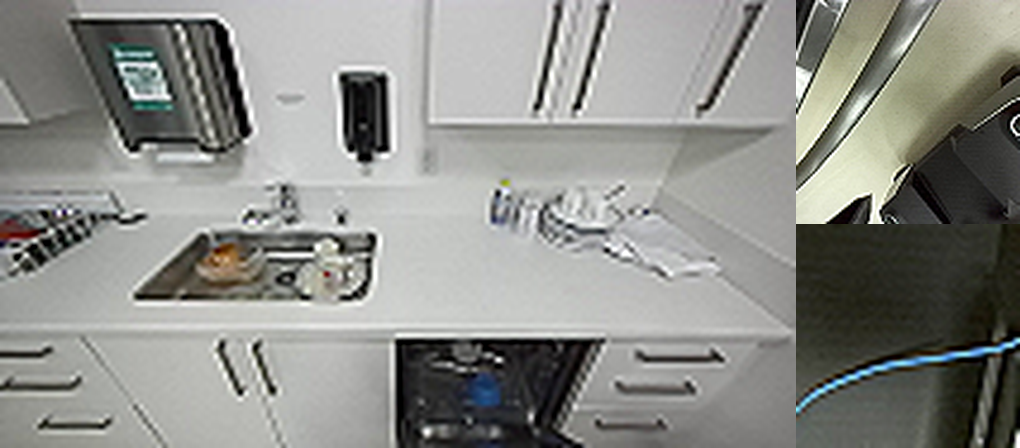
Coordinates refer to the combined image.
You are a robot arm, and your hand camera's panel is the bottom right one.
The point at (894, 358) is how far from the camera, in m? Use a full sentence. The z-distance from the camera to the point at (894, 358) is 0.34 meters.
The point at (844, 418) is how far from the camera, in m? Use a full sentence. The z-distance from the camera to the point at (844, 418) is 0.33 meters.
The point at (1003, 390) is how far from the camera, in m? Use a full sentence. The z-distance from the camera to the point at (1003, 390) is 0.31 meters.
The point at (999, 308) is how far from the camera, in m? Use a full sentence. The z-distance from the camera to the point at (999, 308) is 0.33 meters.
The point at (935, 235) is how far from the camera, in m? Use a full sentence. The z-distance from the camera to the point at (935, 235) is 0.37 meters.
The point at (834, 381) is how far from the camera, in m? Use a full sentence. The z-distance from the camera to the point at (834, 381) is 0.34 meters.
